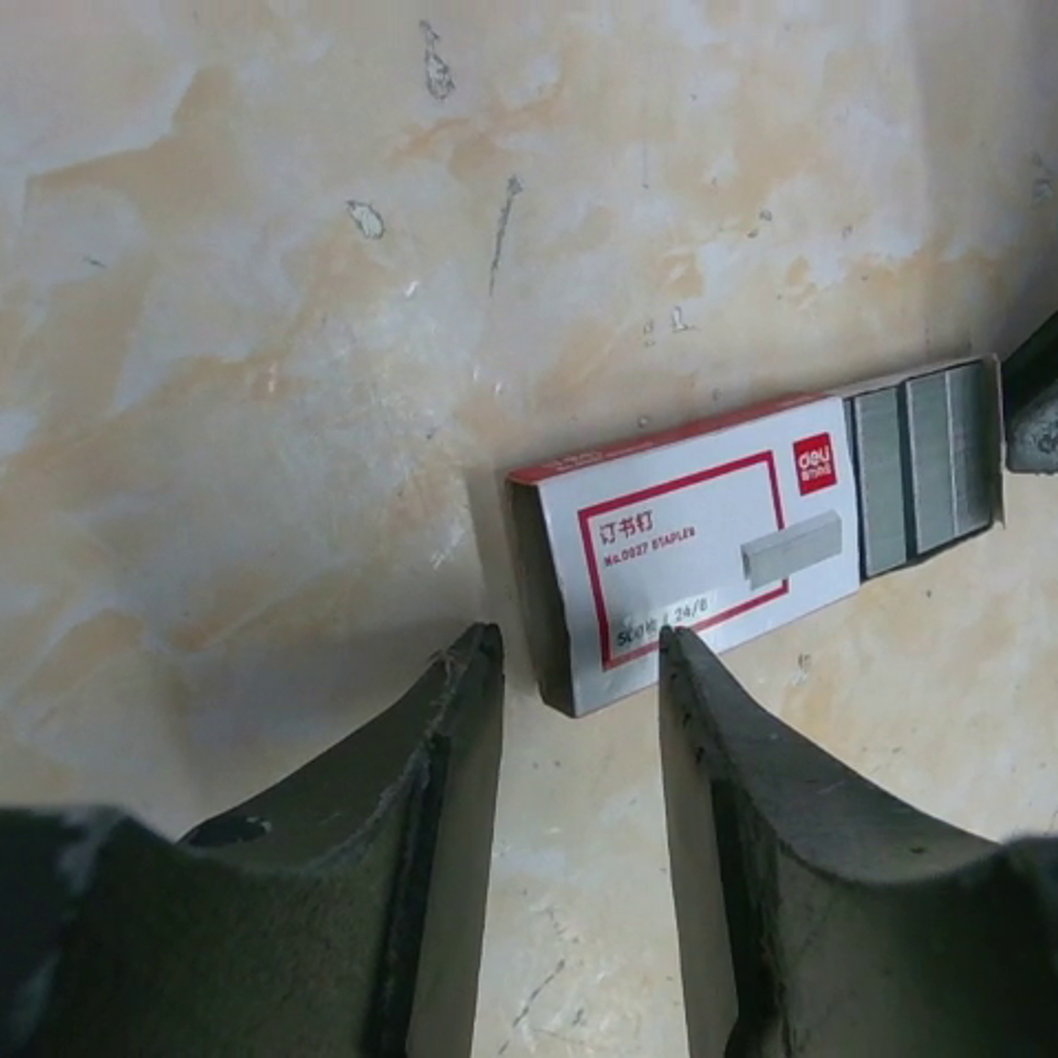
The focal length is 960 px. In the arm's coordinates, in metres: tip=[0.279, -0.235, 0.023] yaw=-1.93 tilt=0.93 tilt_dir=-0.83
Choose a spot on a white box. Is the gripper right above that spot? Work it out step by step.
White box: at (688, 527)
Going straight down, the gripper lands at: (577, 652)
Gap right in the picture: about 0.020 m
Gap up in the picture: about 0.019 m
Picture right, in the arm's axes = (cos(yaw), sin(yaw)) = (cos(-1.93), sin(-1.93)) = (-0.352, -0.936)
Picture up, in the arm's axes = (-sin(yaw), cos(yaw)) = (0.936, -0.352)
Move = gap right * picture right + gap up * picture up = 0.020 * (-0.352, -0.936) + 0.019 * (0.936, -0.352) = (0.011, -0.025) m
Goal = tip + move = (0.279, -0.235) + (0.011, -0.025) = (0.290, -0.260) m
Length of the move = sqrt(0.011^2 + (-0.025)^2) = 0.027 m
Lined up (within 0.02 m)? 0.027 >= 0.02, so no
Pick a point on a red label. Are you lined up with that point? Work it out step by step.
Red label: at (812, 450)
Going straight down, the gripper lands at: (577, 652)
Gap right in the picture: about 0.050 m
Gap up in the picture: about 0.033 m
Picture right, in the arm's axes = (cos(yaw), sin(yaw)) = (cos(-1.93), sin(-1.93)) = (-0.352, -0.936)
Picture up, in the arm's axes = (-sin(yaw), cos(yaw)) = (0.936, -0.352)
Move = gap right * picture right + gap up * picture up = 0.050 * (-0.352, -0.936) + 0.033 * (0.936, -0.352) = (0.013, -0.058) m
Goal = tip + move = (0.279, -0.235) + (0.013, -0.058) = (0.292, -0.293) m
Length of the move = sqrt(0.013^2 + (-0.058)^2) = 0.059 m
Lined up (within 0.02 m)? 0.059 >= 0.02, so no
